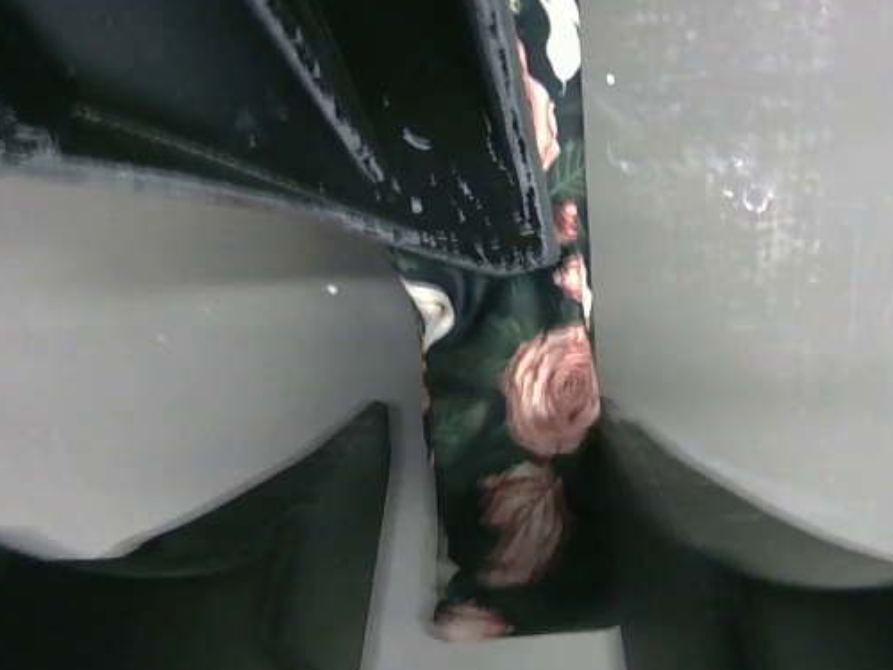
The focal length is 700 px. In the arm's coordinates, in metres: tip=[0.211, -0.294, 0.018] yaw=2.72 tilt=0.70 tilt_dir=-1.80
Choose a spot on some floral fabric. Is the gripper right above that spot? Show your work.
Floral fabric: at (506, 342)
Going straight down, the gripper lands at: (490, 416)
Gap right in the image ≈ 0.008 m
Gap up in the image ≈ 0.022 m
Image right, in the arm's axes = (cos(yaw), sin(yaw)) = (cos(2.72), sin(2.72)) = (-0.912, 0.409)
Image up, in the arm's axes = (-sin(yaw), cos(yaw)) = (-0.409, -0.912)
Move = gap right × image right + gap up × image up = 0.008 × (-0.912, 0.409) + 0.022 × (-0.409, -0.912) = (-0.016, -0.017) m
Target = tip + move = (0.211, -0.294) + (-0.016, -0.017) = (0.195, -0.311) m
Length of the move = √((-0.016)² + (-0.017)²) = 0.023 m
Lined up (within 0.02 m)? 0.023 ≥ 0.02, so no
